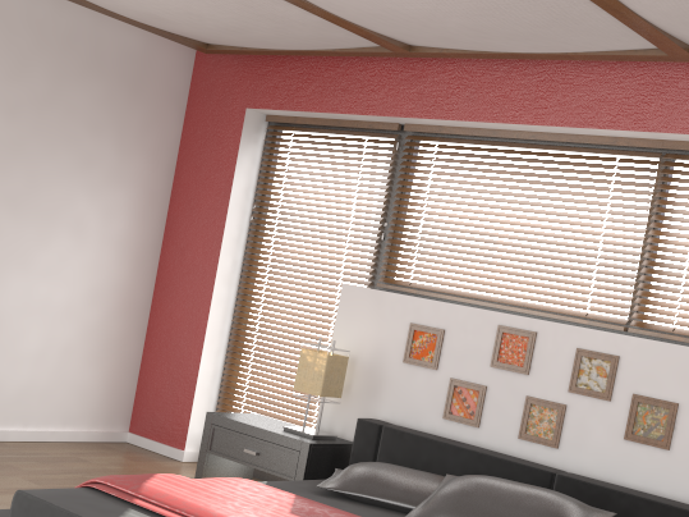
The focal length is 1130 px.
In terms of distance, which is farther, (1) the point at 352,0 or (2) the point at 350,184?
(2) the point at 350,184

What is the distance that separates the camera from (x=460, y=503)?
174 inches

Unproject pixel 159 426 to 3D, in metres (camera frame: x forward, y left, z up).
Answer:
(6.74, 1.12, -1.01)

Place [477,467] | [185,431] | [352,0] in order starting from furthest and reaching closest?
1. [185,431]
2. [477,467]
3. [352,0]

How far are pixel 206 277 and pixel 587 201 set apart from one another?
7.61 feet

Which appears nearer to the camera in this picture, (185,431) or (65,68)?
(65,68)

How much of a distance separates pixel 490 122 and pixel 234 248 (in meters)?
1.83

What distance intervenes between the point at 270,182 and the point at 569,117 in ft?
6.47

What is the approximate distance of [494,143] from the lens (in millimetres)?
5819

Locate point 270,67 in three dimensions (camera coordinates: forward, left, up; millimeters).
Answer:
(6568, 428, 1092)

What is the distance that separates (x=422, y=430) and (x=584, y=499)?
0.99 m

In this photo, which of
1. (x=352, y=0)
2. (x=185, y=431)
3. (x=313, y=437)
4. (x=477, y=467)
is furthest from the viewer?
(x=185, y=431)

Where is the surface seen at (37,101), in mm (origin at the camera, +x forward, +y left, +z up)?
(6079, 1651, 842)

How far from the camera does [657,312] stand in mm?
5190

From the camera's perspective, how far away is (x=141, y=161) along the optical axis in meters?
6.71

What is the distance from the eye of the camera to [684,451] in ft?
15.6

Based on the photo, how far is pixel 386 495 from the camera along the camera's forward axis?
4657 mm

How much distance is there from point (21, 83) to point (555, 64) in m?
2.75

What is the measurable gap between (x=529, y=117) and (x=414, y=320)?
1.12m

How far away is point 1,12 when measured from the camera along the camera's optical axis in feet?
19.2

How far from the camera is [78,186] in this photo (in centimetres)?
636

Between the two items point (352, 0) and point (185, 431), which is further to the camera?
point (185, 431)

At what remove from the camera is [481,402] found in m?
5.34
